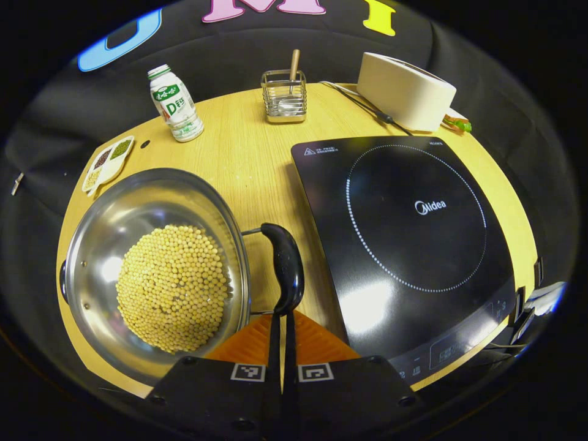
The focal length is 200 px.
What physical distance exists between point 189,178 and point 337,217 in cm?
15.5

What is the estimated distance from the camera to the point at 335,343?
8.6 centimetres

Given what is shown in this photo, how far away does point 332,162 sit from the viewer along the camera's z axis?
19.9cm

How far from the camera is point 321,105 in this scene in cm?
35.9

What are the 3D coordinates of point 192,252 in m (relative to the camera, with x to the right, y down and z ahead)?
(-0.122, 0.044, 0.211)

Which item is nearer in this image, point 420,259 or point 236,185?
point 420,259

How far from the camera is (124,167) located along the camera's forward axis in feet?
0.992

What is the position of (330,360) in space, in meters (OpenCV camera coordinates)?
(0.019, 0.076, 0.070)

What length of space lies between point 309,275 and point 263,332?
104 millimetres

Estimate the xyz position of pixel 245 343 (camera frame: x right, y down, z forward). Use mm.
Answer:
(-26, 77, 86)

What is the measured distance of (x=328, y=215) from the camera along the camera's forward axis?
0.173m

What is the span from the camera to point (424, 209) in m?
0.171

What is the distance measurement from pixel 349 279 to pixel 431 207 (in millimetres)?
125

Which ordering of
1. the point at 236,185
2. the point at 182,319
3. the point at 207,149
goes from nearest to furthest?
the point at 182,319 → the point at 236,185 → the point at 207,149

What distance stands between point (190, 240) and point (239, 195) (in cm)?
9.3

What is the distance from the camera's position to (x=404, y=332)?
0.401ft

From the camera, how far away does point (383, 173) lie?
0.192 metres

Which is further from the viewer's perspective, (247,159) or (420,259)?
(247,159)

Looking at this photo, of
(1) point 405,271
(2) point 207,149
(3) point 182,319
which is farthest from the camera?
(2) point 207,149

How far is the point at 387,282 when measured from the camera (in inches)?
5.65

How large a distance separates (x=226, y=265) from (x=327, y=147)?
0.189m

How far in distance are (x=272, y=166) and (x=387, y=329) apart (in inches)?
10.59

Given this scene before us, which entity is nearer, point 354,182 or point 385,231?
point 385,231
